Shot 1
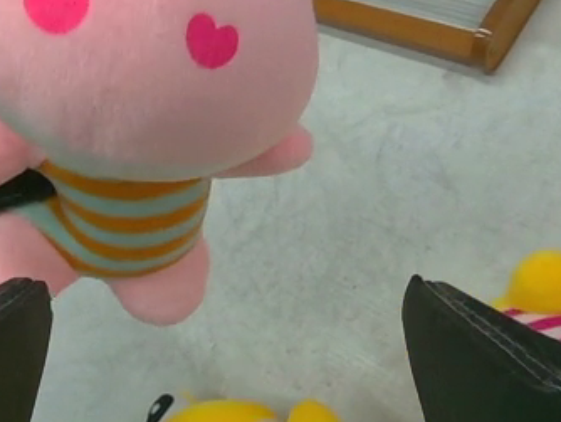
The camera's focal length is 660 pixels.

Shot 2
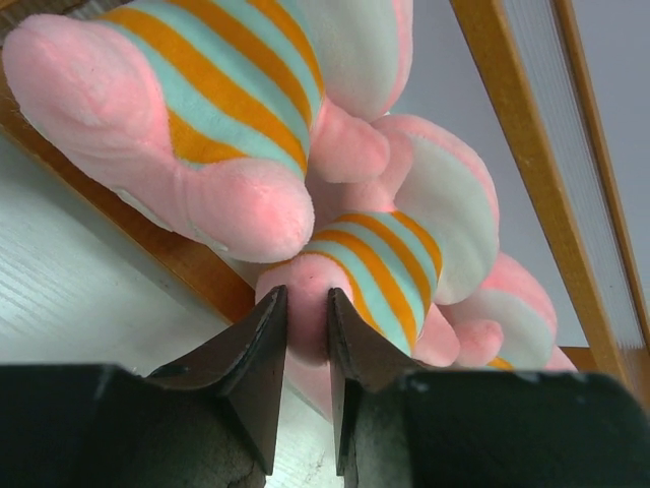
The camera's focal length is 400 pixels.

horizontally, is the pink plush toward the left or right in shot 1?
Left.
